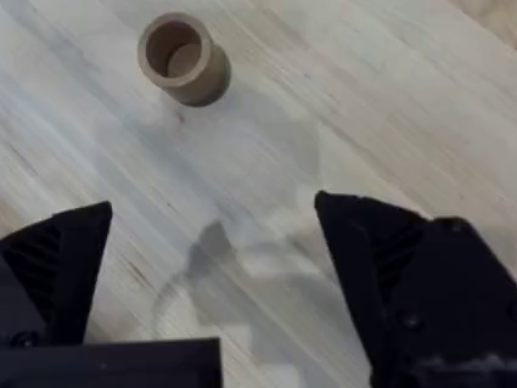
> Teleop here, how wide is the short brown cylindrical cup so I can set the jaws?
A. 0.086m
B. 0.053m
B. 0.053m
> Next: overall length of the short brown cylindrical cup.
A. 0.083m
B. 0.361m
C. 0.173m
A. 0.083m
